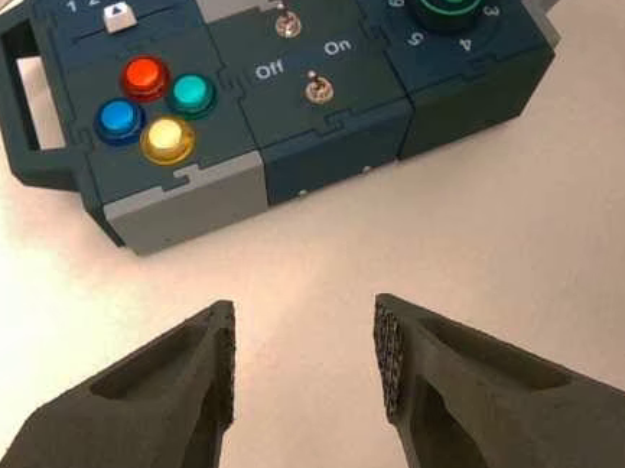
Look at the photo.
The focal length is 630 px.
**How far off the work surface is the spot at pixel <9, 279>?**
0.0 inches

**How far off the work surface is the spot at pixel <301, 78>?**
3.4 inches

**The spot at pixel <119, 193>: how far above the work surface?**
3.4 inches

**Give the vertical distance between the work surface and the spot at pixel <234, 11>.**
3.3 inches

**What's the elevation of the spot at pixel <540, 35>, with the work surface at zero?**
3.4 inches

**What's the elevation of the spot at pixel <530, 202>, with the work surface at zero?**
0.0 inches

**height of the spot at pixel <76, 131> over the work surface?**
3.4 inches

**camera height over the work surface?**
16.9 inches

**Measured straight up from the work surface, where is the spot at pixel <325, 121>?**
3.3 inches

